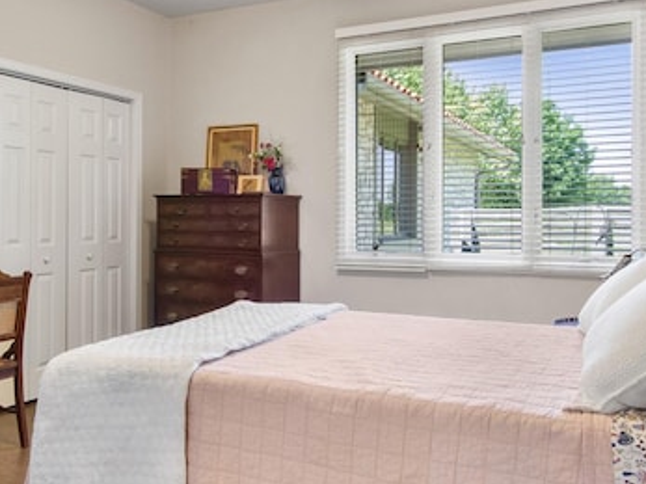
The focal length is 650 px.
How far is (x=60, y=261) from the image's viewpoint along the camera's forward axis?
13.8 feet

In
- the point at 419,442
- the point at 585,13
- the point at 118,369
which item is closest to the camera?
the point at 419,442

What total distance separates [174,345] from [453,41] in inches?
118

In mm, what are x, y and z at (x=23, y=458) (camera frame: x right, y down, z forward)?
(-1466, 1061, 3072)

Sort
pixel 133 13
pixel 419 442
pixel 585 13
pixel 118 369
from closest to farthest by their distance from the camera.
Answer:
1. pixel 419 442
2. pixel 118 369
3. pixel 585 13
4. pixel 133 13

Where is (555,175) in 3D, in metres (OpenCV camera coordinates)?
(1.39, -0.39, 4.01)

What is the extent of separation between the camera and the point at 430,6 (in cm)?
431

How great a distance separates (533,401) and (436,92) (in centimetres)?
303

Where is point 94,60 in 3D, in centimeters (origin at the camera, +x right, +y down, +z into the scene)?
(-157, -124, 441)

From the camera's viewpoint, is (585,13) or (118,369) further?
(585,13)

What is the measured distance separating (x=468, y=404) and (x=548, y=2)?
10.3ft

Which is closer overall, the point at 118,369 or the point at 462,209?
the point at 118,369

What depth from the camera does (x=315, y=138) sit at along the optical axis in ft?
15.2

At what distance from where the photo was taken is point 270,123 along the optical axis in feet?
15.6

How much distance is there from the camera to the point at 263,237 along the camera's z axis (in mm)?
4205

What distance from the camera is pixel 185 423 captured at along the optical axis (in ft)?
5.81

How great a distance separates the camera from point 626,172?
387 centimetres

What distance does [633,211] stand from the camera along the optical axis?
12.5 ft

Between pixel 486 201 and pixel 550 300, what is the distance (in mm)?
714

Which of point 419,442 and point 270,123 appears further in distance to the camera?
point 270,123

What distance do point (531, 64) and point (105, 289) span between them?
3.20m

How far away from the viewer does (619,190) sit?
3.88 meters

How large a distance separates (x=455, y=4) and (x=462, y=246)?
154cm
